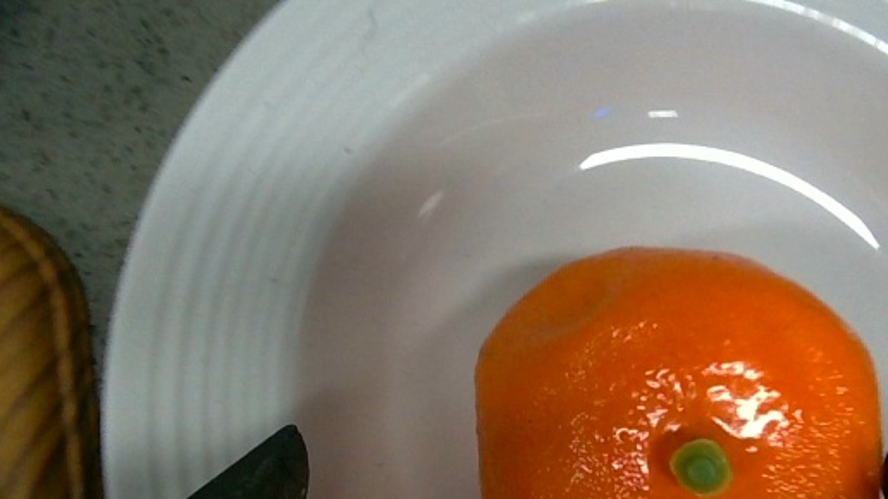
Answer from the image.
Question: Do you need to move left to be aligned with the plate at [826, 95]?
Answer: nope

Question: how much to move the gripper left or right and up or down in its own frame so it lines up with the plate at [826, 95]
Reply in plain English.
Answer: Aligning the claw with the plate at [826, 95] in the gripper's frame takes 5.9 centimetres to the right and 3.5 centimetres up.

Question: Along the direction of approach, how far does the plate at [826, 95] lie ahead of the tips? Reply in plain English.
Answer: The remaining forward travel before the fingers are even with the plate at [826, 95] is 8.3 centimetres.

